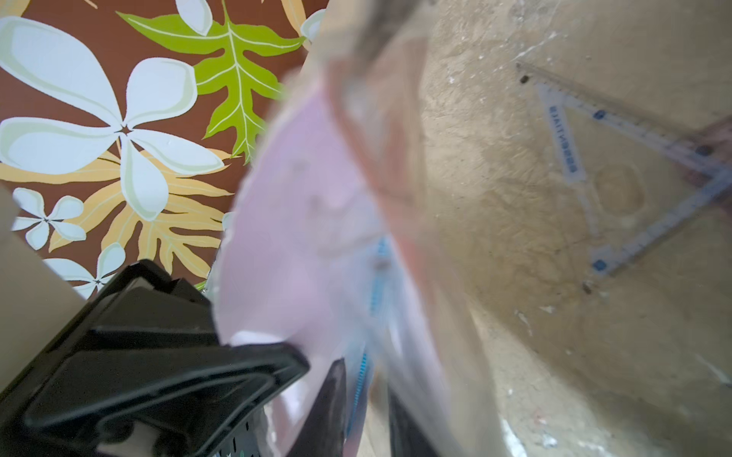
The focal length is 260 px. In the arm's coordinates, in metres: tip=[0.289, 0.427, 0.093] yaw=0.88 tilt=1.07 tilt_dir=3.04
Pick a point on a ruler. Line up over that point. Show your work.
Ruler: at (557, 94)
Spot straight below the gripper: (465, 358)
Error right in the picture ≈ 0.073 m
Error up in the picture ≈ 0.129 m
Picture right, in the arm's axes = (cos(yaw), sin(yaw)) = (cos(0.88), sin(0.88)) = (0.637, 0.771)
Picture up, in the arm's axes = (-sin(yaw), cos(yaw)) = (-0.771, 0.637)
Move = error right · picture right + error up · picture up = 0.073 · (0.637, 0.771) + 0.129 · (-0.771, 0.637) = (-0.053, 0.138) m
New position = tip + move = (0.289, 0.427) + (-0.053, 0.138) = (0.236, 0.565) m
Distance to move = √((-0.053)² + 0.138²) = 0.148 m
Already lined up (within 0.02 m)? 0.148 ≥ 0.02, so no
